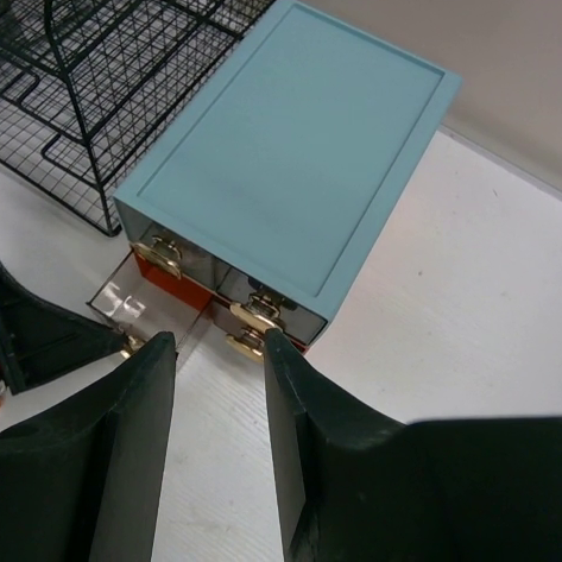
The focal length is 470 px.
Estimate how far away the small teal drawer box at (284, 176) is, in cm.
32.4
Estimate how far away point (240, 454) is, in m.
0.388
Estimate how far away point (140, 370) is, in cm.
10.7
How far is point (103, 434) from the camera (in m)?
0.073
